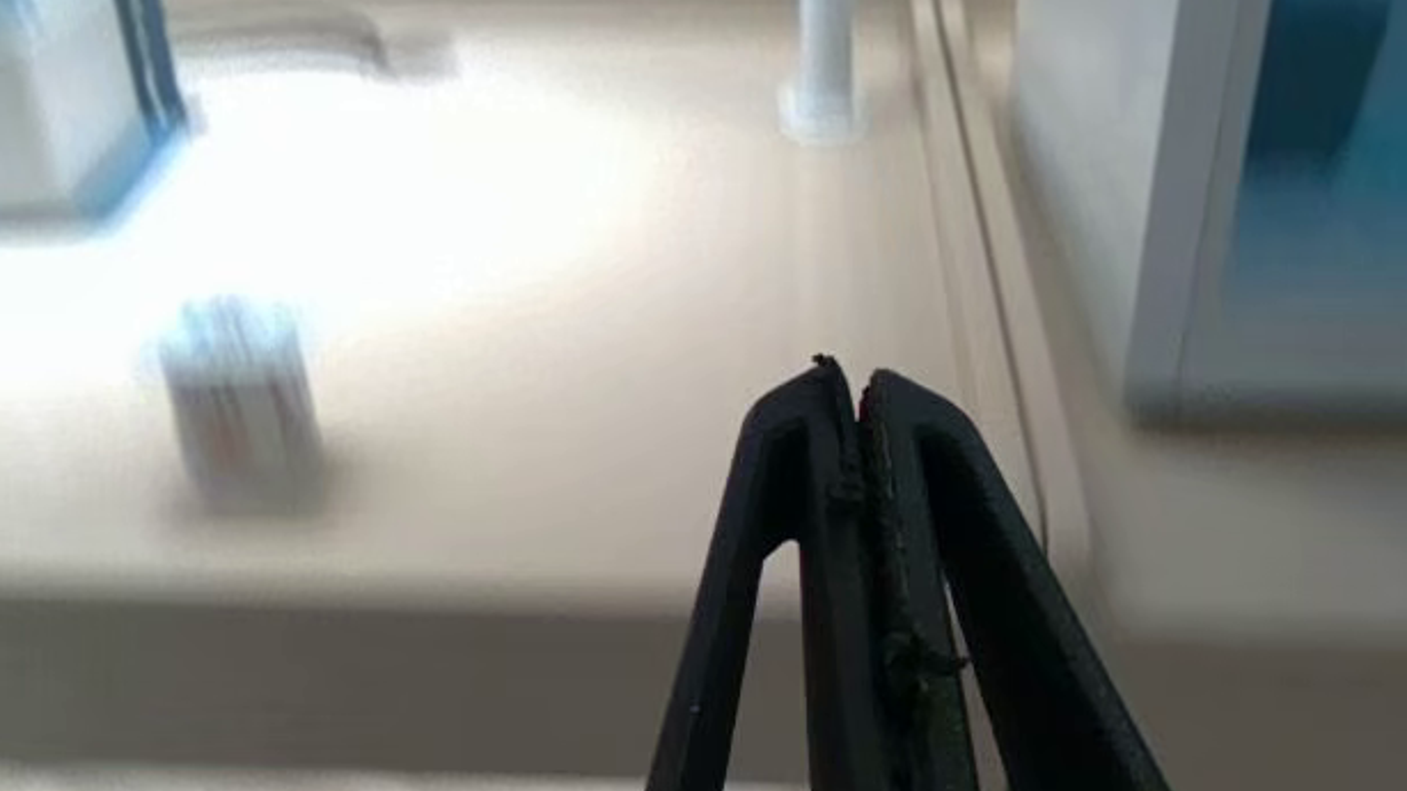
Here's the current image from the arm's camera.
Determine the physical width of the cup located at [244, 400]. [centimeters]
5.0 cm
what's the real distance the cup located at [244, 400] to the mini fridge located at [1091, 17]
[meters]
0.376 m
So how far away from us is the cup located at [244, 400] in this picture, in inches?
21.1 in
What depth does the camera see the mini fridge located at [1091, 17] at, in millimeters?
621 mm
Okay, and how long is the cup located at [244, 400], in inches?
3.1 in
